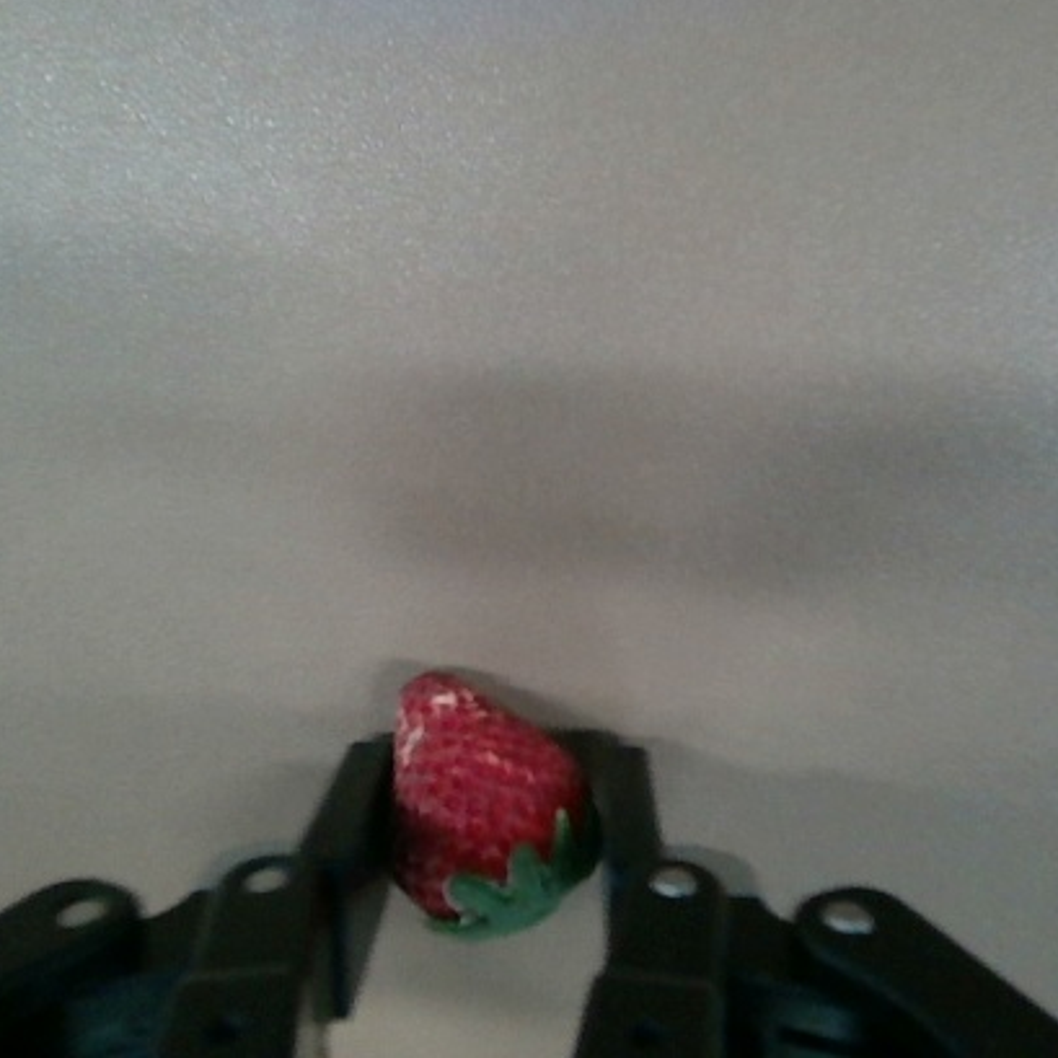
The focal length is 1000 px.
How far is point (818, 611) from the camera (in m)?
0.151
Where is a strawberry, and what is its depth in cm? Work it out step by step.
Position in the image: (495, 818)
Endpoints: (495, 702), (495, 935)
Size in pixels = 935 − 702 = 233 px
Physical size ≈ 3.2 cm
Depth = focal length × physical size / size in pixels = 1000 × 3.2 / 233 = 13.7 cm
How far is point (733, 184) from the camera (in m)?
0.141
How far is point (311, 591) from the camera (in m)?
0.150
